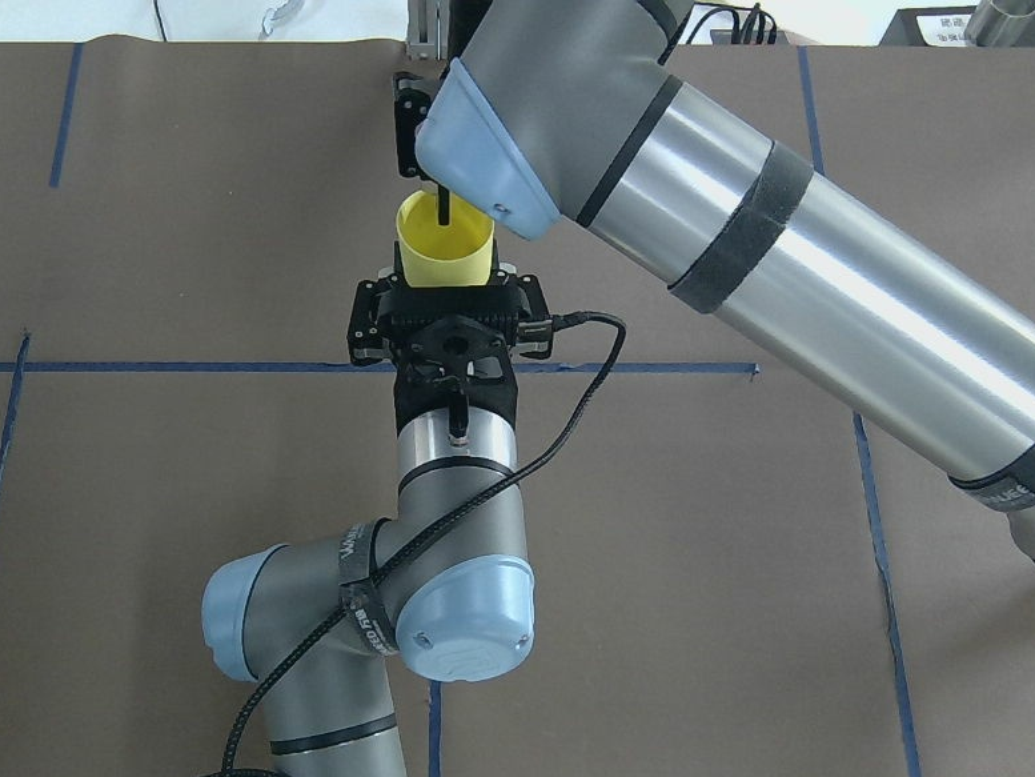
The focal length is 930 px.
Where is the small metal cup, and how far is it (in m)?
(994, 23), 1.077 m
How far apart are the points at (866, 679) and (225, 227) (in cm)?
74.1
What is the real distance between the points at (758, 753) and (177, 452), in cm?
57.6
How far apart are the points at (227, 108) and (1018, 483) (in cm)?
87.5
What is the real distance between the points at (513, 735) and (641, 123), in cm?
53.2
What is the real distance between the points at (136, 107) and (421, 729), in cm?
72.2
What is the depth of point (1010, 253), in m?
0.944
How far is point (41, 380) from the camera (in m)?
0.890
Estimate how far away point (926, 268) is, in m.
0.400
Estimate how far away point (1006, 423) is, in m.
0.400
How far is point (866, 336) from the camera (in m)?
0.399
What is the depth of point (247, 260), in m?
0.939
